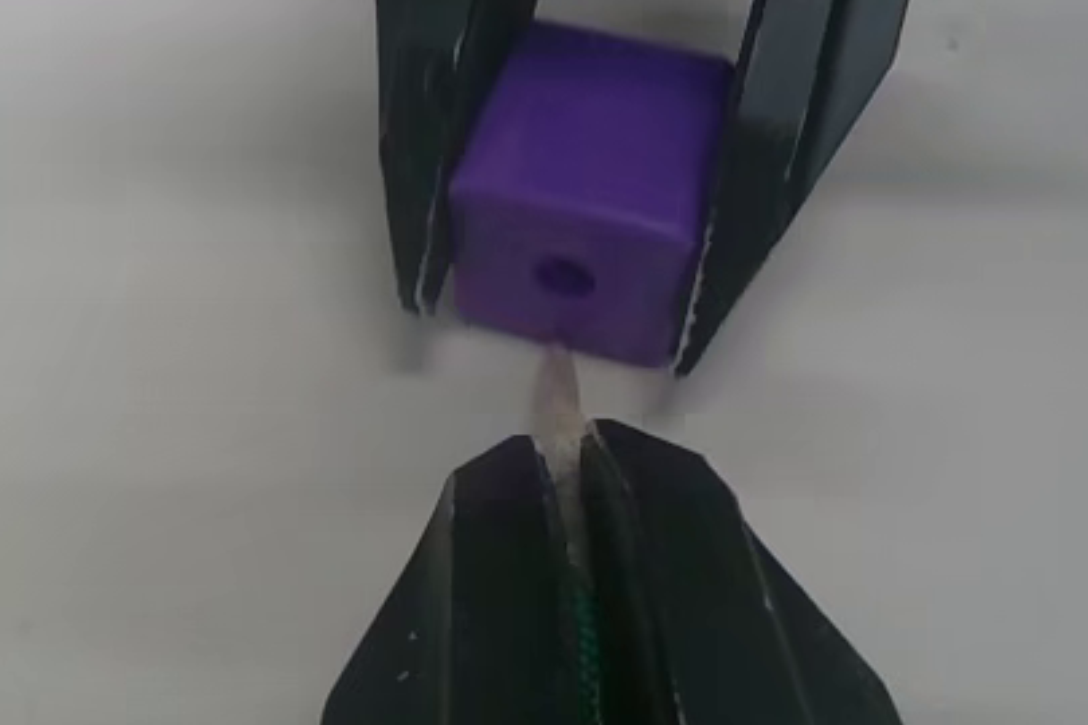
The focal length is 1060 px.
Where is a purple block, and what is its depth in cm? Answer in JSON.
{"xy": [589, 224], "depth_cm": 12.8}
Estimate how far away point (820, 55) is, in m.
0.116
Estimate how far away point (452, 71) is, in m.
0.124
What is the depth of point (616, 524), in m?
0.077
